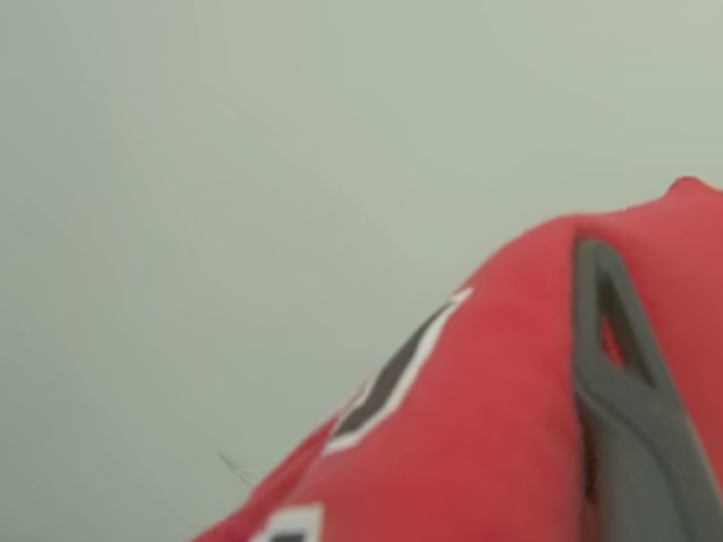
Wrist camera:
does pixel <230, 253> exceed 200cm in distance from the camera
no
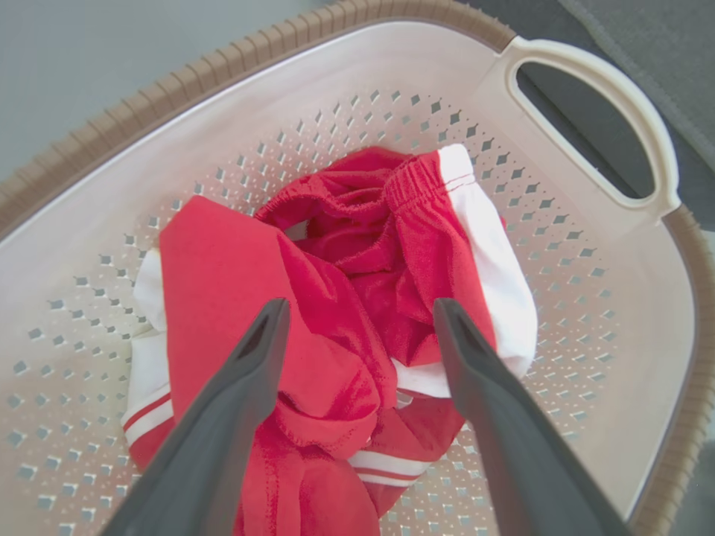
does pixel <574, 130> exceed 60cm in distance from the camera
no
